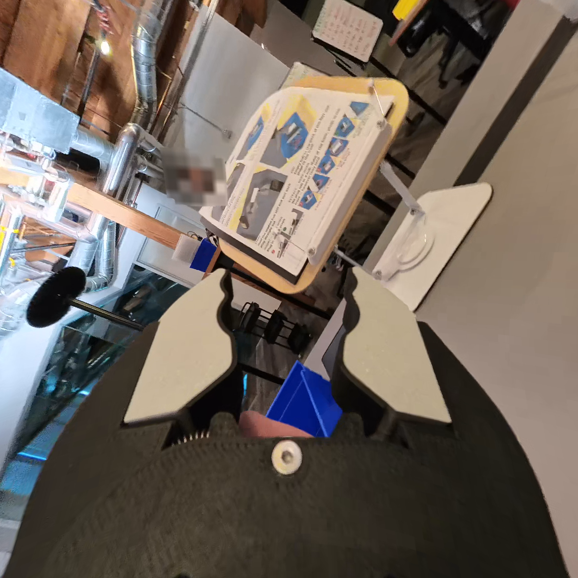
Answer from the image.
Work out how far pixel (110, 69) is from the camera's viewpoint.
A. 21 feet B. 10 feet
B
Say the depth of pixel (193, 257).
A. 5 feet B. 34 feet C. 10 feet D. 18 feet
A
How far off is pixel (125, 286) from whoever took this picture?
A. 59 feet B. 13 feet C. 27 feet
B
